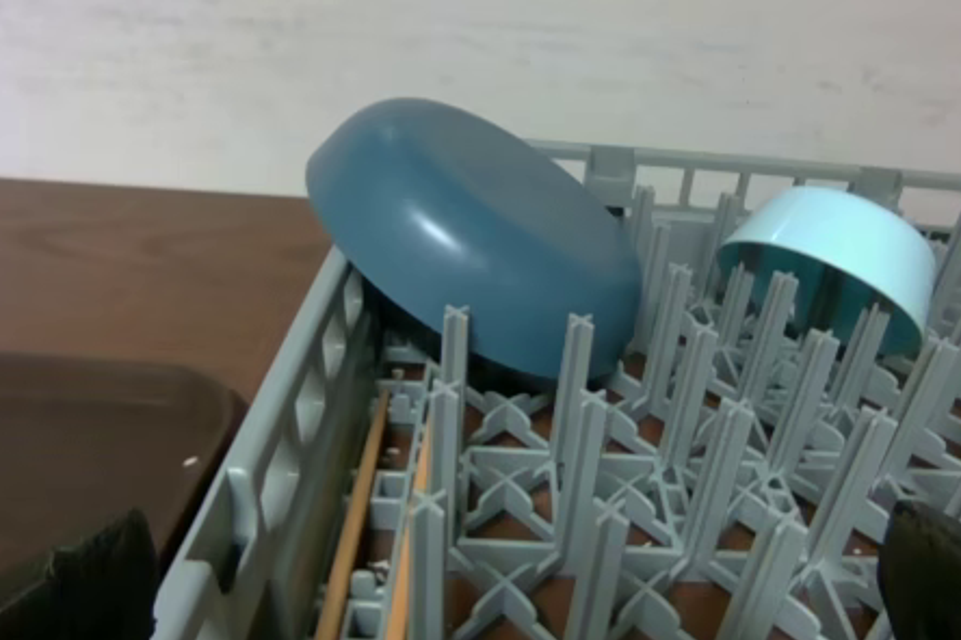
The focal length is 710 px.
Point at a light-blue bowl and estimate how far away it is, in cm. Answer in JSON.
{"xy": [821, 234], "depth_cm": 35.0}
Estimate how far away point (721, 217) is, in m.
0.471
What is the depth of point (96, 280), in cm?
46.3
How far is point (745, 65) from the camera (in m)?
0.560
